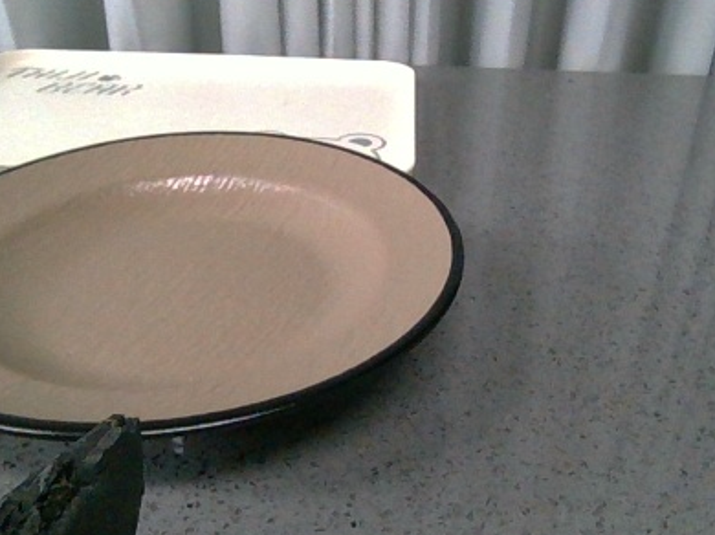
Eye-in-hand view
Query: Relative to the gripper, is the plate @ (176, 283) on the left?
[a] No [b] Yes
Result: b
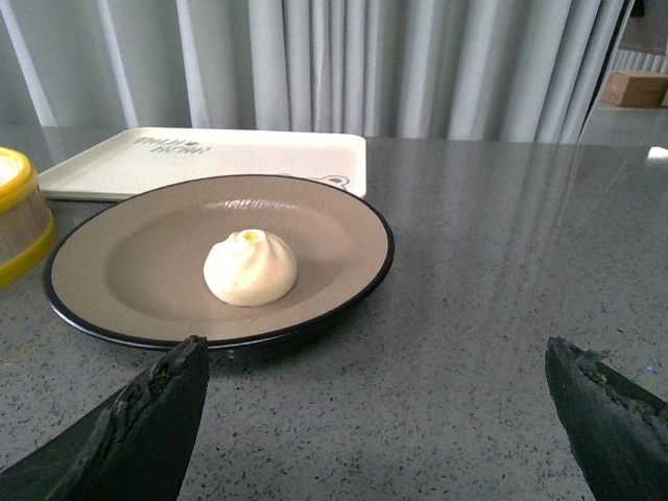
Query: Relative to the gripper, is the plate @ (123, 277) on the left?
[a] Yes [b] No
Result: a
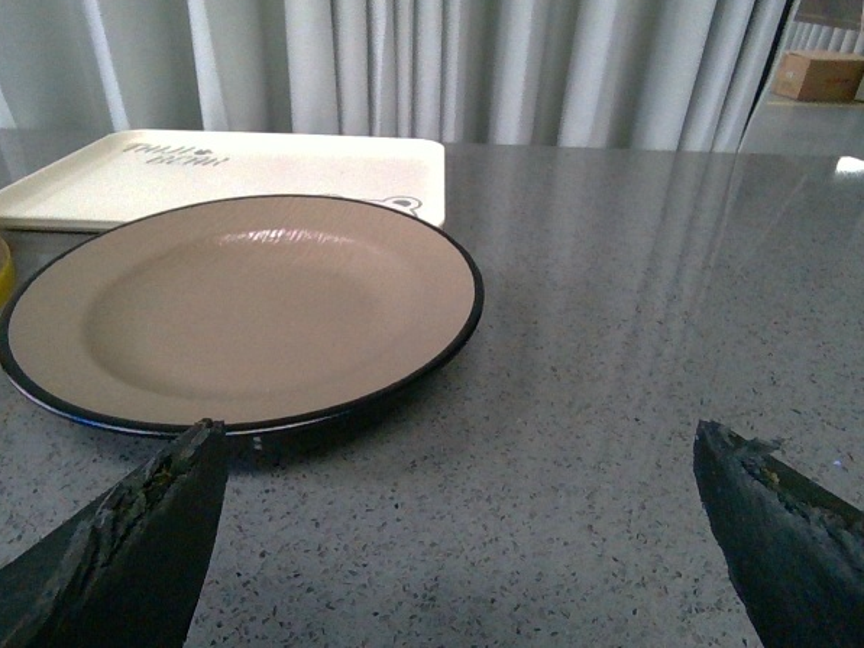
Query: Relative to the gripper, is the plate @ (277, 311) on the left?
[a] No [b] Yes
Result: b
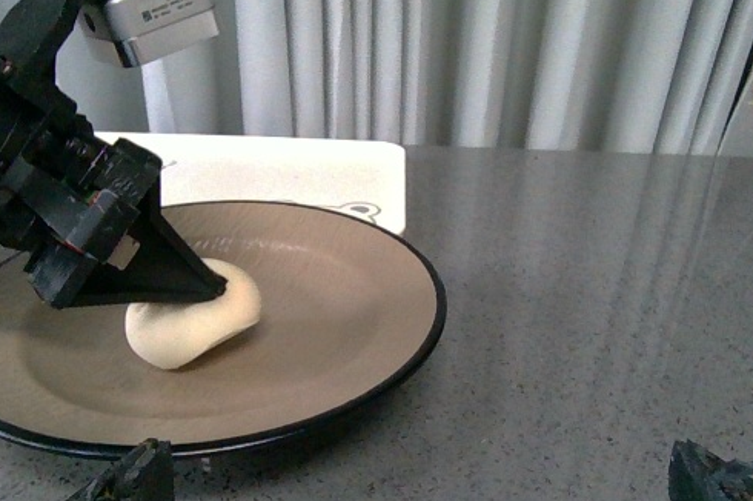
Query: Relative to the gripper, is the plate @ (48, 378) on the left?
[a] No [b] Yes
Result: b
